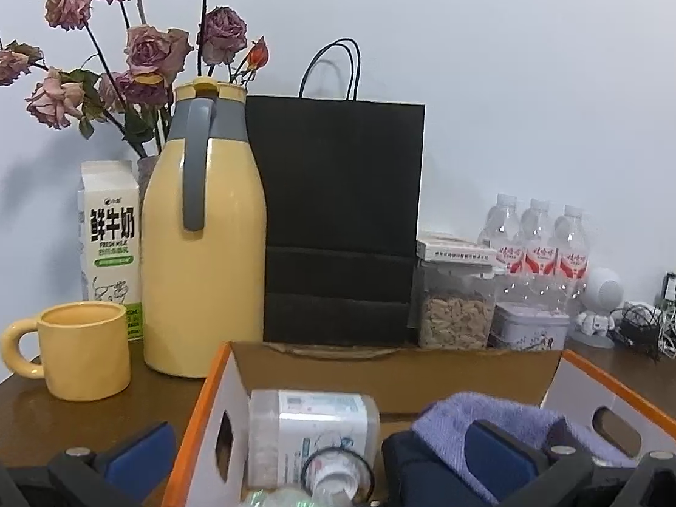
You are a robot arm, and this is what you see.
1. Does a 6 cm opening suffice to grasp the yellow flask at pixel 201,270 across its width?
No.
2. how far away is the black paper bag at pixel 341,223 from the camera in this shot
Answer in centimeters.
57.4 cm.
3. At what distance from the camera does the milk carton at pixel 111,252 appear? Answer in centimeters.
That's 51.6 cm.
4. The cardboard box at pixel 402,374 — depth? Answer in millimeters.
397 mm, roughly.
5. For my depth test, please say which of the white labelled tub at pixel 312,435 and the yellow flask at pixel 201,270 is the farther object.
Probably the yellow flask.
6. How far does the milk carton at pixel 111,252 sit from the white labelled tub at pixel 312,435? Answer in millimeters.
They're about 380 mm apart.
